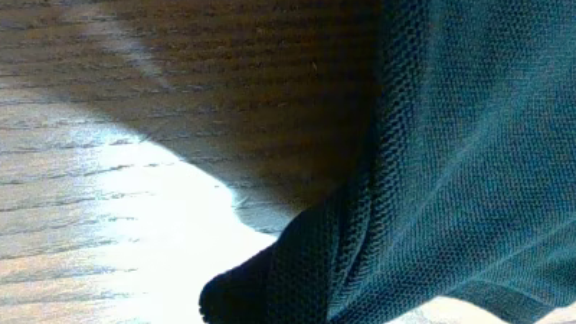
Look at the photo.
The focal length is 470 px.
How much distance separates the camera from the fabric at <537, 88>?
110 mm

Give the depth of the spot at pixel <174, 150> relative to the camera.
101 mm

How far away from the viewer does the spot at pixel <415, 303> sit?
128 mm

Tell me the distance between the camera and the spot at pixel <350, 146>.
112 mm

